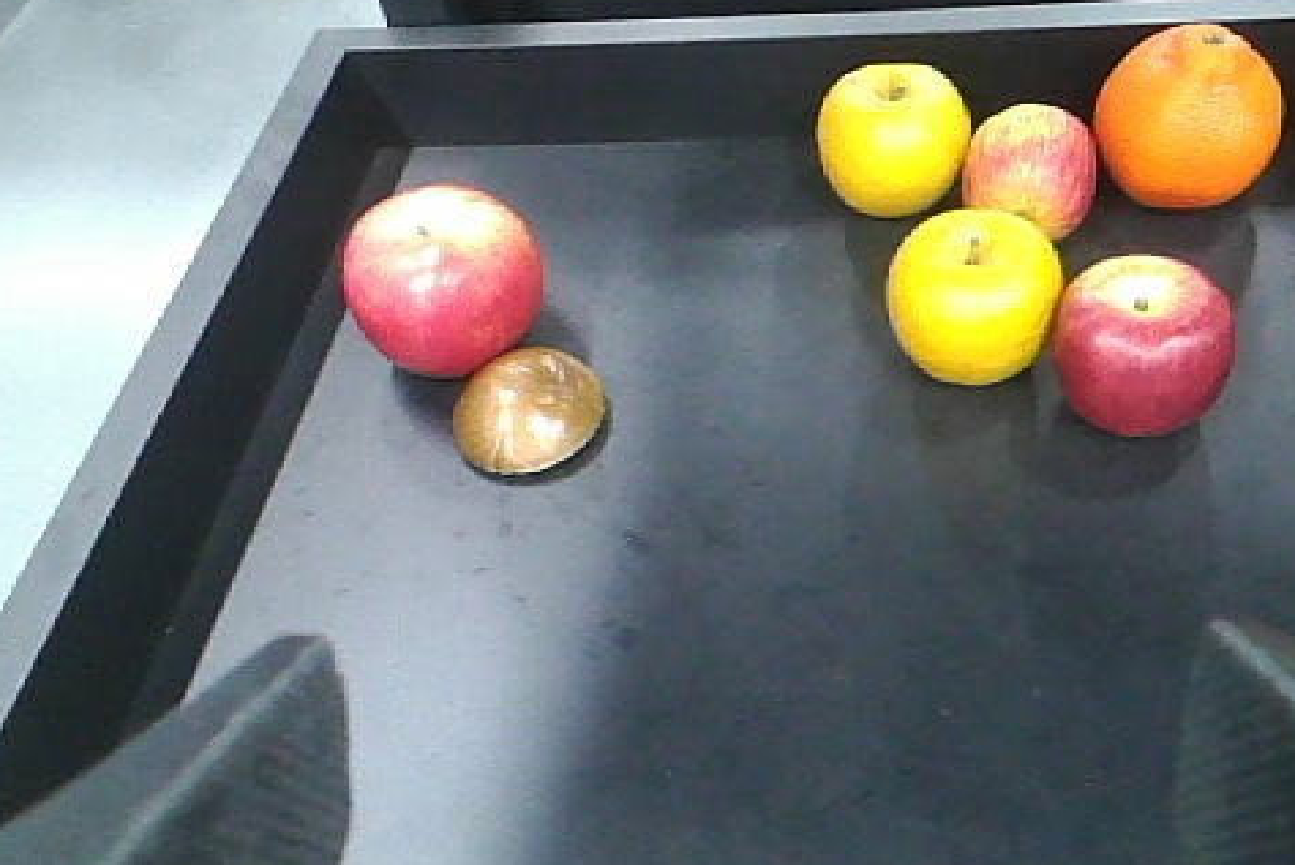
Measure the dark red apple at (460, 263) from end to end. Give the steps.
True size ≈ 9.0 cm
Endpoints: (361, 329), (522, 222)
Apparent size = √((522 - 361)² + (329 - 222)²) = 193 px
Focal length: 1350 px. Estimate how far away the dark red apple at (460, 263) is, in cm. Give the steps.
Depth = focal length · true size / apparent size = 1350 · 9.0 / 193 = 63.0 cm
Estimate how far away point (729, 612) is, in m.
0.564
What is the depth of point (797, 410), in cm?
64.1
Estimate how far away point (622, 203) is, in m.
0.760
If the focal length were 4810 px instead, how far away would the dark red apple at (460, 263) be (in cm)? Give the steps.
Depth = focal length · true size / apparent size = 4810 · 9.0 / 193 = 224.3 cm
